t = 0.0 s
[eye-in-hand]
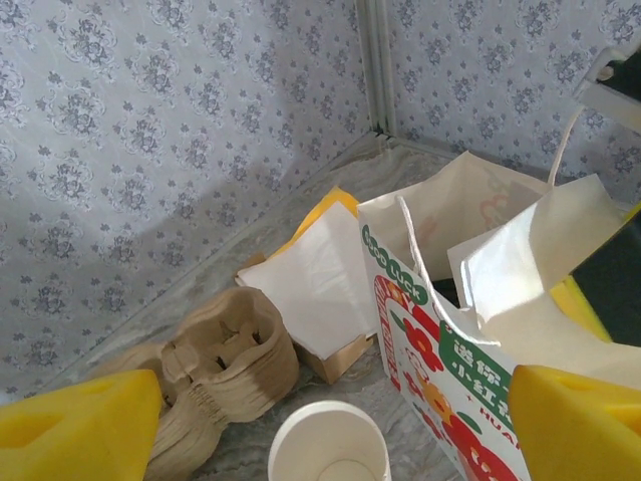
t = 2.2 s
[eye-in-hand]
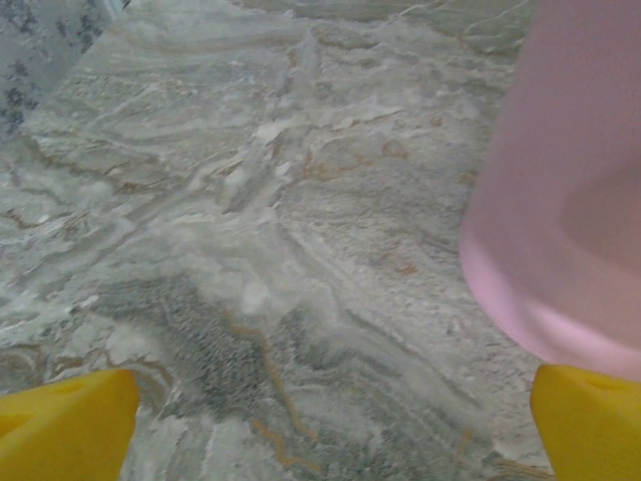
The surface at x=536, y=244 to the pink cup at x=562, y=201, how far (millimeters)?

19 millimeters.

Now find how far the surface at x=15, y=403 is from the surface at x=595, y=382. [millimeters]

114 millimeters.

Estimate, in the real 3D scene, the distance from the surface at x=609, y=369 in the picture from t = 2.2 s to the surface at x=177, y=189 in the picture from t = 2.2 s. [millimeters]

202 millimeters.

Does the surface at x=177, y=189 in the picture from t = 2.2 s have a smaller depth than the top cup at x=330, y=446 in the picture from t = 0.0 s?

Yes.

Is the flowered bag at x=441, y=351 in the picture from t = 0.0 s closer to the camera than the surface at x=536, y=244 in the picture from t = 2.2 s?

No.

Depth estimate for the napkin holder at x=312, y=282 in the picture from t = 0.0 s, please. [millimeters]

550 millimeters.

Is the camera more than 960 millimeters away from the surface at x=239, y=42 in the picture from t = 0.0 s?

No.

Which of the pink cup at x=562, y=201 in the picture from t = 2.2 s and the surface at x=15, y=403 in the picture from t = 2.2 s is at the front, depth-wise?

The surface at x=15, y=403 in the picture from t = 2.2 s.

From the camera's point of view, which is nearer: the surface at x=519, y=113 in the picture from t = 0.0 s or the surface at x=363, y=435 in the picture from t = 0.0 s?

The surface at x=363, y=435 in the picture from t = 0.0 s.

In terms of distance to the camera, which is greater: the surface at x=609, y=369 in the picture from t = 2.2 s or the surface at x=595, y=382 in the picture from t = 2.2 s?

The surface at x=609, y=369 in the picture from t = 2.2 s.

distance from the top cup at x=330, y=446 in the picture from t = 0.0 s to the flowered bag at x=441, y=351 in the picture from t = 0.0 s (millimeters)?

154 millimeters.

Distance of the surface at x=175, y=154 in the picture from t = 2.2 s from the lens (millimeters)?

224 millimeters.

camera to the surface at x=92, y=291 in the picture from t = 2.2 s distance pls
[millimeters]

175 millimeters.

